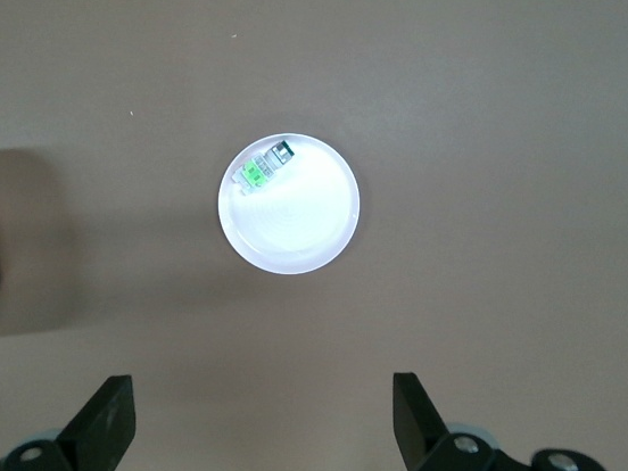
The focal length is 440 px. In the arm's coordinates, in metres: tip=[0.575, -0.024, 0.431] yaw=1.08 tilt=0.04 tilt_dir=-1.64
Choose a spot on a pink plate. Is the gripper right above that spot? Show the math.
Pink plate: at (302, 231)
Where the gripper would land: (293, 224)
Offset right in the picture ≈ 0.011 m
Offset up in the picture ≈ -0.010 m
Picture right, in the arm's axes = (cos(yaw), sin(yaw)) = (cos(1.08), sin(1.08)) = (0.471, 0.882)
Picture up, in the arm's axes = (-sin(yaw), cos(yaw)) = (-0.882, 0.471)
Move = offset right × picture right + offset up × picture up = 0.011 × (0.471, 0.882) + (-0.010) × (-0.882, 0.471) = (0.014, 0.005) m
Target = tip + move = (0.575, -0.024) + (0.014, 0.005) = (0.589, -0.019) m
Length of the move = √(0.014² + 0.005²) = 0.015 m
Lined up (within 0.02 m)? 0.015 < 0.02, so yes
